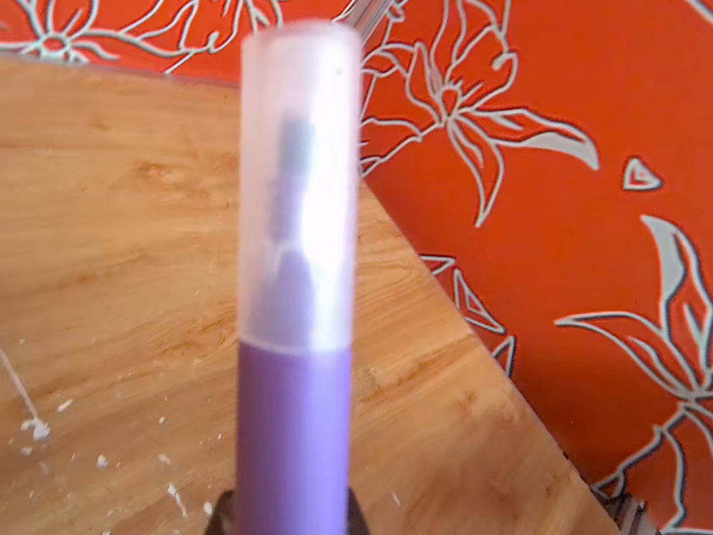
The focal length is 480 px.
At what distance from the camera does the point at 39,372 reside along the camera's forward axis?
0.300 meters

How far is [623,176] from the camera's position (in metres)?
0.658

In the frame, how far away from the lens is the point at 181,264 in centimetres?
43.4

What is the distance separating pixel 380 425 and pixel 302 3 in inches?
21.95

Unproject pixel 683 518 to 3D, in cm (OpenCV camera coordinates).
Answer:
(38.5, 28.3, 68.4)

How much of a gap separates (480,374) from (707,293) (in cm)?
26.1

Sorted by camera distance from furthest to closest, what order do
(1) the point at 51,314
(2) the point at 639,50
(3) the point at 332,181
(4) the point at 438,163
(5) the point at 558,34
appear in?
(4) the point at 438,163
(5) the point at 558,34
(2) the point at 639,50
(1) the point at 51,314
(3) the point at 332,181

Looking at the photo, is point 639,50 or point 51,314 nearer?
point 51,314

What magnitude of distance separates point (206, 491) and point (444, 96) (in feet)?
2.062

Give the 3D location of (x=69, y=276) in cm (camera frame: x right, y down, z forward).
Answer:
(-22.8, 0.7, 35.1)

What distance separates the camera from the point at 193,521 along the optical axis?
31.7 centimetres

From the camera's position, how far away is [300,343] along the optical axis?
0.201ft

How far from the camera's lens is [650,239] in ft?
2.145

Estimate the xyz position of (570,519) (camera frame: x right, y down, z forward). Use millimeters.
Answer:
(223, 254, 589)

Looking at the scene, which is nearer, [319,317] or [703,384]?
[319,317]

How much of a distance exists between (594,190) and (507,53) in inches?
8.24

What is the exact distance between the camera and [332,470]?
0.066m

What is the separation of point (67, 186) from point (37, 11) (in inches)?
7.44

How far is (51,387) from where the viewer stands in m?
0.300

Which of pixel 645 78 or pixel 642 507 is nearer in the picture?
pixel 645 78

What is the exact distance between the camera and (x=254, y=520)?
0.064 meters

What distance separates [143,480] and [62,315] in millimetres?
127

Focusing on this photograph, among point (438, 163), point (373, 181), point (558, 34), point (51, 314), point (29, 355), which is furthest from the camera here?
point (373, 181)
